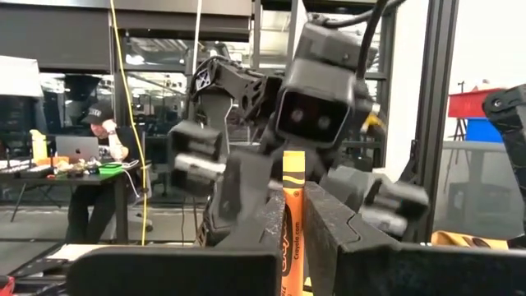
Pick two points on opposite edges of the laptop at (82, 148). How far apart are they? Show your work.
Actual span ≈ 31.6 cm
Edges: (56, 147), (98, 149)
Apparent span = √((98 − 56)² + (149 − 147)²) = 42 px
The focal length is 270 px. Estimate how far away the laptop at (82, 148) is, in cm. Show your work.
Depth = focal length × actual span ÷ apparent span = 270 × 31.6 ÷ 42 = 203.1 cm
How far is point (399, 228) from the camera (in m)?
0.17
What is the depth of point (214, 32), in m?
3.13
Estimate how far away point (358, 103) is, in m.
0.17
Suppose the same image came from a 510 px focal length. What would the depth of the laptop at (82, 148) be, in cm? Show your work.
Depth = focal length × actual span ÷ apparent span = 510 × 31.6 ÷ 42 = 383.7 cm
